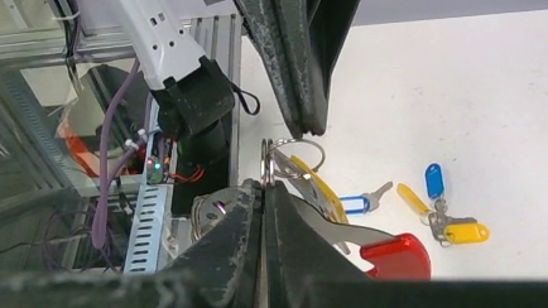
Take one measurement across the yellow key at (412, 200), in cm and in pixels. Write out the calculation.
True size ≈ 4.7 cm
Edge pixels: (398, 184), (425, 214)
Apparent size = √((425 - 398)² + (214 - 184)²) = 40 px
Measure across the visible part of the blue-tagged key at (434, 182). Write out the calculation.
True size ≈ 4.2 cm
Edge pixels: (431, 164), (437, 198)
Apparent size = √((437 - 431)² + (198 - 164)²) = 35 px
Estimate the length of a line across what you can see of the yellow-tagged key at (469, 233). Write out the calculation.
True size ≈ 4.8 cm
Edge pixels: (445, 235), (489, 232)
Apparent size = √((489 - 445)² + (235 - 232)²) = 44 px
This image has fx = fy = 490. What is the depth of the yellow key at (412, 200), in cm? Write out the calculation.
Depth = focal length × true size / apparent size = 490 × 4.7 / 40 = 57.6 cm
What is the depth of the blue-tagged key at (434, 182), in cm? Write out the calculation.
Depth = focal length × true size / apparent size = 490 × 4.2 / 35 = 58.8 cm
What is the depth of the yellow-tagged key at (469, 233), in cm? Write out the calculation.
Depth = focal length × true size / apparent size = 490 × 4.8 / 44 = 53.5 cm
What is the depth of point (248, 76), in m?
0.752
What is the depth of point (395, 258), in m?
0.171
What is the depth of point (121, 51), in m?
0.830
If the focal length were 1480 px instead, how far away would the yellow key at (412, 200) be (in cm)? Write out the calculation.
Depth = focal length × true size / apparent size = 1480 × 4.7 / 40 = 173.9 cm
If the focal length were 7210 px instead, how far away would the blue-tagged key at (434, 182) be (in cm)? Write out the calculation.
Depth = focal length × true size / apparent size = 7210 × 4.2 / 35 = 865.2 cm
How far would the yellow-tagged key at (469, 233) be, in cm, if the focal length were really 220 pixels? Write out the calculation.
Depth = focal length × true size / apparent size = 220 × 4.8 / 44 = 24.0 cm
